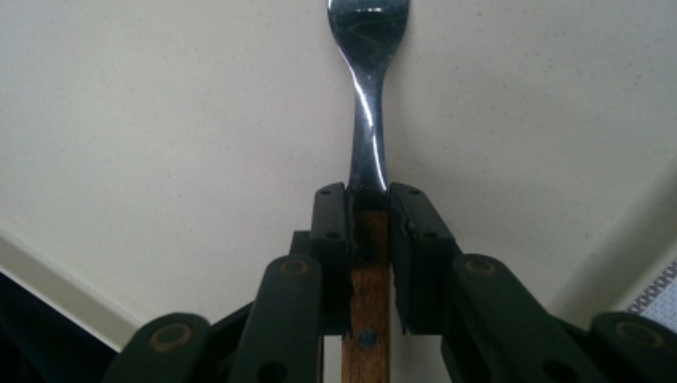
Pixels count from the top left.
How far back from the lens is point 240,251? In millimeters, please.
144 millimeters.

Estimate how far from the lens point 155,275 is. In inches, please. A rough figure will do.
It's 6 inches away.

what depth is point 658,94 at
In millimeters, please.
About 95 millimeters from the camera.

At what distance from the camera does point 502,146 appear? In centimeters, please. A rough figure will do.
That's 11 centimeters.

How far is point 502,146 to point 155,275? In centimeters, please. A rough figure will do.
It's about 15 centimeters.

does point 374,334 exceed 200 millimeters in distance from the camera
No

